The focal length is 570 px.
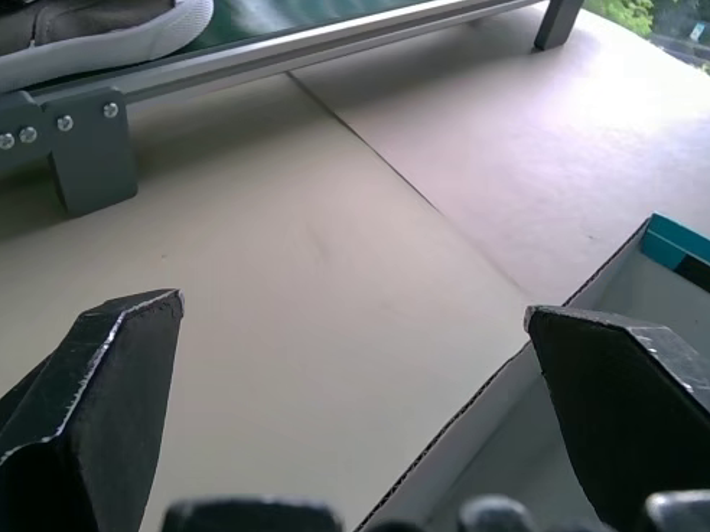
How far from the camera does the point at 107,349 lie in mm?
68

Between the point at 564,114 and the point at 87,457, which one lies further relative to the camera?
the point at 564,114

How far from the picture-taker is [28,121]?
0.233m

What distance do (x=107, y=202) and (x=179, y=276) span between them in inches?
2.45

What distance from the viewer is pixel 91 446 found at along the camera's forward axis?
0.195 feet

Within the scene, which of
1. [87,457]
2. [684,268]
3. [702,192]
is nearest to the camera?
[87,457]

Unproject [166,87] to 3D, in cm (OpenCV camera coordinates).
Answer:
(-9.3, -8.9, 27.9)

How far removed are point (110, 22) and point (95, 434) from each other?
0.251 meters

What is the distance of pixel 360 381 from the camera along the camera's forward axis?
0.772 feet

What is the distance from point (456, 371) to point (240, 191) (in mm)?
158

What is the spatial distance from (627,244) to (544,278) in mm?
101

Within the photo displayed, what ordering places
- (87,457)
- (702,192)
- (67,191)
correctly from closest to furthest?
(87,457) < (67,191) < (702,192)

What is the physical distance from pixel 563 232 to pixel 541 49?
250mm

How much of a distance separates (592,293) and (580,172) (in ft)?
0.635

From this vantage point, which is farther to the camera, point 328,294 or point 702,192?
point 702,192

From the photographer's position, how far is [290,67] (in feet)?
1.071

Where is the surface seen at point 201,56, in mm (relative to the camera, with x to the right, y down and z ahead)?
(-78, -106, 286)

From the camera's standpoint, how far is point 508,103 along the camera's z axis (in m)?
0.429

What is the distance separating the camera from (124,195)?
0.293 meters

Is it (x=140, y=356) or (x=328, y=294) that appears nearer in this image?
(x=140, y=356)

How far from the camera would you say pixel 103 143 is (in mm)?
266

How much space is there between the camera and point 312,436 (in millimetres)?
213

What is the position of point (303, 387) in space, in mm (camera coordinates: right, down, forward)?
(-21, 49, 229)
